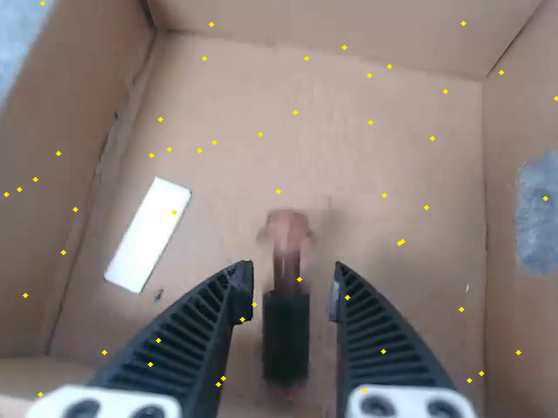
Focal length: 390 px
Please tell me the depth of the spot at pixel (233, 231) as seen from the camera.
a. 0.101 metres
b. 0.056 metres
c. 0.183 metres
c. 0.183 metres
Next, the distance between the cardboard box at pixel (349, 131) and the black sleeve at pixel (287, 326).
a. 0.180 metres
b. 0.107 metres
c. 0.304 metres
b. 0.107 metres
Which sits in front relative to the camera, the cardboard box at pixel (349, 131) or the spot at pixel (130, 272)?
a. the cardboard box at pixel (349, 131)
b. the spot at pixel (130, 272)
b. the spot at pixel (130, 272)
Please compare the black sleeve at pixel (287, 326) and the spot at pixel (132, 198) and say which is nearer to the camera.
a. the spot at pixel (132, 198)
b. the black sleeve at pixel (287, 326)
b. the black sleeve at pixel (287, 326)
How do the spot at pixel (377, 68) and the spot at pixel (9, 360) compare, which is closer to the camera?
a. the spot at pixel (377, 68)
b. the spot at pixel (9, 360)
b. the spot at pixel (9, 360)
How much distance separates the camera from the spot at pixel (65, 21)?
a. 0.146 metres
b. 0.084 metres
a. 0.146 metres
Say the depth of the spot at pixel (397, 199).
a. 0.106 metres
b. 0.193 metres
b. 0.193 metres
